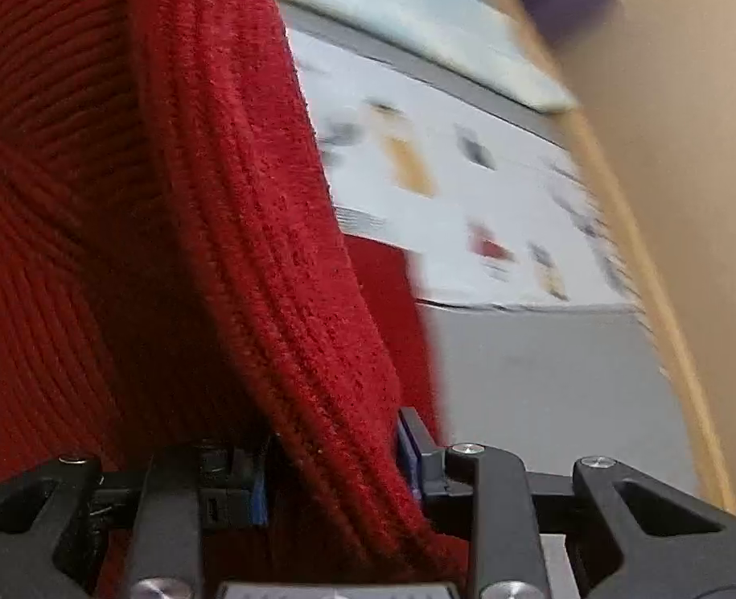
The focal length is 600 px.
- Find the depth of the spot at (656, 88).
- 126.0 centimetres
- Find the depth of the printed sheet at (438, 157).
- 65.9 centimetres
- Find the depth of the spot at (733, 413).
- 113.2 centimetres
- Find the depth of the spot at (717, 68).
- 114.8 centimetres
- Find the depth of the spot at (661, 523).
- 7.8 centimetres
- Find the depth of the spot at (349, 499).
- 9.4 centimetres
